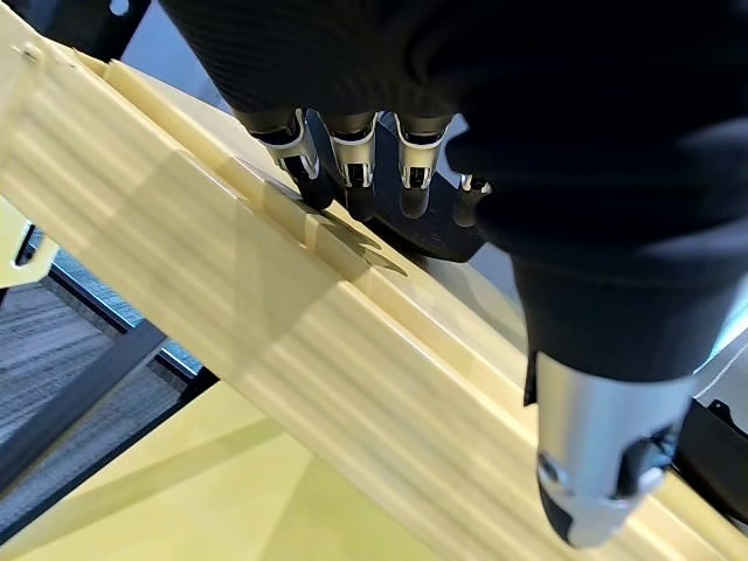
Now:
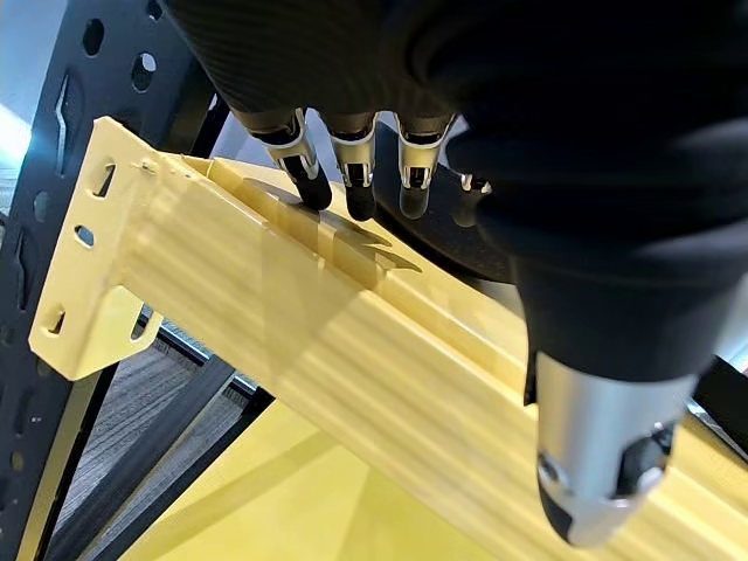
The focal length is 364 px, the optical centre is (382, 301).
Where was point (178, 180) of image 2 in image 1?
[63, 71]
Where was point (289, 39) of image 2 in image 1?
on the gripper
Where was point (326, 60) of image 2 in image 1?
on the gripper
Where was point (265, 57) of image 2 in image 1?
on the gripper
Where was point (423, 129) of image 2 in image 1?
on the gripper
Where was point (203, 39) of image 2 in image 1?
on the gripper
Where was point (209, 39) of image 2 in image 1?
on the gripper
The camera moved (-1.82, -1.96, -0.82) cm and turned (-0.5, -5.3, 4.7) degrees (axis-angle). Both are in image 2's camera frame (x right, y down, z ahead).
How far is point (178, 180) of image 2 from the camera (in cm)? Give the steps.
Same point in image 1: (63, 71)
Lens distortion: small
Without the rotation = (63, 71) rotated by (0.5, 5.3, -4.7) degrees = (101, 107)
Parallax in x = 101 - 178 = -77 px
Pixels from centre = 101 - 382 = -281 px
Depth = (focal length * move right - pixels from centre * move ahead) / parallax = (364 * (-1.82) - (-281) * (-0.82)) / (-77) = (-662.48 - 230.42) / (-77) = -892.9 / (-77) = 11.6 cm
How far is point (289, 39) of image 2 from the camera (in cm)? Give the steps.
Same point in image 1: it moves with the camera, so can't triangulate
Depth by eye ≈ 6.1 cm
